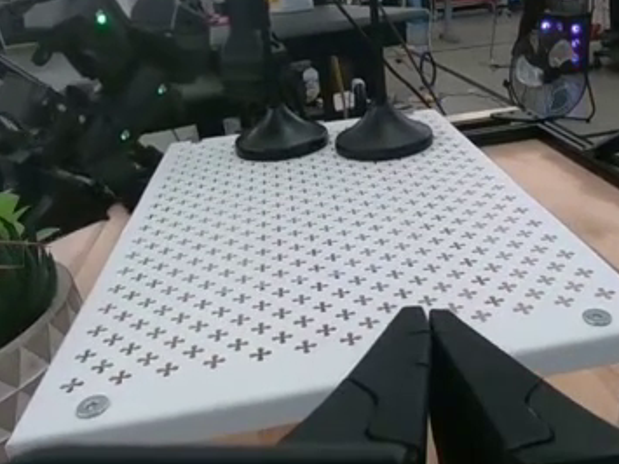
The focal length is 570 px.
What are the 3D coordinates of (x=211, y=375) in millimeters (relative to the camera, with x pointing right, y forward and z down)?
(-32, 195, 49)

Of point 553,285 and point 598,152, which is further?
point 598,152

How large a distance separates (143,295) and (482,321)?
139 millimetres

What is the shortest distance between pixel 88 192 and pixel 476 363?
51.4 centimetres

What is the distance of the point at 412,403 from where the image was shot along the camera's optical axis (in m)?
0.066

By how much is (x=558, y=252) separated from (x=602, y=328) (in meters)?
0.053

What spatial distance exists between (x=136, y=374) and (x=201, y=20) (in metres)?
0.452

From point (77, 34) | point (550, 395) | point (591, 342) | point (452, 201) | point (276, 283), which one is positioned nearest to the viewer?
point (550, 395)

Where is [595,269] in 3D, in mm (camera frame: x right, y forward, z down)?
(114, 213, 15)

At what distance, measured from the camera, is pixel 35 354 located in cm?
26.0

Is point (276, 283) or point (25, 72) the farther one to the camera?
point (25, 72)

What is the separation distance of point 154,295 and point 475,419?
19.6 centimetres

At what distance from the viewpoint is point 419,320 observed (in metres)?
0.096

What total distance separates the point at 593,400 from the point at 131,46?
466mm

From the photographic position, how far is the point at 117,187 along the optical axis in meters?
0.519

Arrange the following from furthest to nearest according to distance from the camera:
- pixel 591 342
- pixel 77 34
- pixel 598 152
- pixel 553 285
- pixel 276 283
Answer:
pixel 598 152 → pixel 77 34 → pixel 276 283 → pixel 553 285 → pixel 591 342

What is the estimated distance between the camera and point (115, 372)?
0.668 feet

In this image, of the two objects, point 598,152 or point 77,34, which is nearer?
point 77,34

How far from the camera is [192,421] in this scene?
182mm

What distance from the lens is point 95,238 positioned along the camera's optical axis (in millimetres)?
695

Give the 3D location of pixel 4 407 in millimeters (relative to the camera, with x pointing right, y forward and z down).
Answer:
(-128, 254, 75)

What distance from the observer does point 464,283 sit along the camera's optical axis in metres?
0.220

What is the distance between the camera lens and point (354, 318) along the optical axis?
0.212 m
